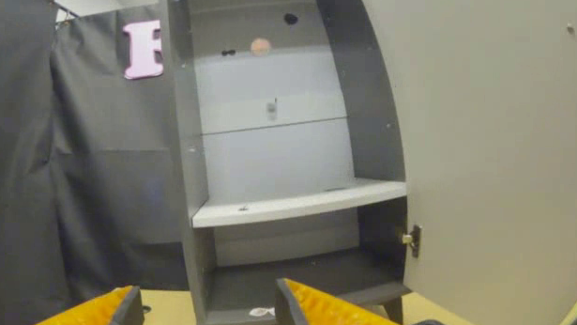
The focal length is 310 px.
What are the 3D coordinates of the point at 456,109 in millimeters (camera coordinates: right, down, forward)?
(229, -68, 349)

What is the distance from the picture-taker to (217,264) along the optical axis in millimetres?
706

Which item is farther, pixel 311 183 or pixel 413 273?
pixel 311 183

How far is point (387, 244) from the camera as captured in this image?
1.934 ft

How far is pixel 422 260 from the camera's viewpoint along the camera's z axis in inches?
17.21

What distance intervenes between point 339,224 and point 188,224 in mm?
449

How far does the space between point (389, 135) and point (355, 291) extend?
1.083 ft

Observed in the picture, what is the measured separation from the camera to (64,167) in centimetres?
92.4

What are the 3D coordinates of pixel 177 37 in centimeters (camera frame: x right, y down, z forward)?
(-19.6, -26.6, 48.5)

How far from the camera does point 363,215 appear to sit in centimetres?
72.1

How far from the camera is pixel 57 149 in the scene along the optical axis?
3.035 ft

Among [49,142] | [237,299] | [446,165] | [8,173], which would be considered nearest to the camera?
[446,165]

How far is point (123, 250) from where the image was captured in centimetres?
96.3

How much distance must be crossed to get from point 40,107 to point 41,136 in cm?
15.7

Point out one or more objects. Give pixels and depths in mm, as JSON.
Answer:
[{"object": "cabinet", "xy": [275, 162], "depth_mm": 745}]

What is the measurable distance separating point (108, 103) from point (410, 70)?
112.5 centimetres

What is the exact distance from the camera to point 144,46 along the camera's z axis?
1.17 m

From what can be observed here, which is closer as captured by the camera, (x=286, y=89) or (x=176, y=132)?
(x=176, y=132)
